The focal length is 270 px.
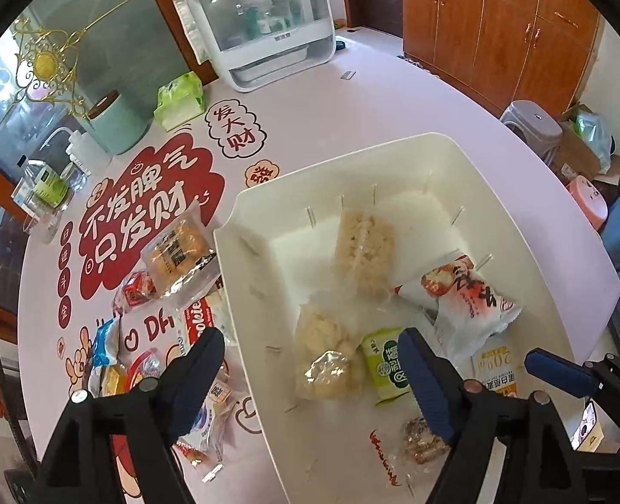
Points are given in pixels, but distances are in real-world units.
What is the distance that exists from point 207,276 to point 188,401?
0.650ft

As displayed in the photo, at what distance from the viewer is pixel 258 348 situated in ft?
0.650

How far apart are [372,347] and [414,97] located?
413 millimetres

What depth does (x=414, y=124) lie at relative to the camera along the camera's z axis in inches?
13.91

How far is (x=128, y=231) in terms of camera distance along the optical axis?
14.03 inches

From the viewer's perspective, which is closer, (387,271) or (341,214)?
(387,271)

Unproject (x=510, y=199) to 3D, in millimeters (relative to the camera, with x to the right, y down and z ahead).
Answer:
(269, -74, 276)

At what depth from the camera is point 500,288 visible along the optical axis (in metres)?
0.210

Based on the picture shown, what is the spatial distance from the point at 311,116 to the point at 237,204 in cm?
24.7

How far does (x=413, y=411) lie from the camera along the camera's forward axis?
0.648ft

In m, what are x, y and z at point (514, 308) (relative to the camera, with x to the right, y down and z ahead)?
(0.176, 0.047, 0.174)

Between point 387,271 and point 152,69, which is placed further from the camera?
point 152,69

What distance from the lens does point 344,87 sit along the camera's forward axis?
0.420 metres

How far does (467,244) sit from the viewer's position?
0.827 ft

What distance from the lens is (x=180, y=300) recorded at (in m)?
0.258

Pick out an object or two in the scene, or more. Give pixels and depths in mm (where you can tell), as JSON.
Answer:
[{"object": "cookie pack", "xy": [196, 315], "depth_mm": 262}, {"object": "cracker pack", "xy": [179, 250], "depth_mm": 265}, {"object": "white bin", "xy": [395, 151], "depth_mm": 235}, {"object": "mint canister", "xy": [114, 121], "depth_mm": 399}, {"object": "green packet", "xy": [385, 364], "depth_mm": 210}, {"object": "grey stool", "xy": [533, 125]}]

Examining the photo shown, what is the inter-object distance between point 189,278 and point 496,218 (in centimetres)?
30.3
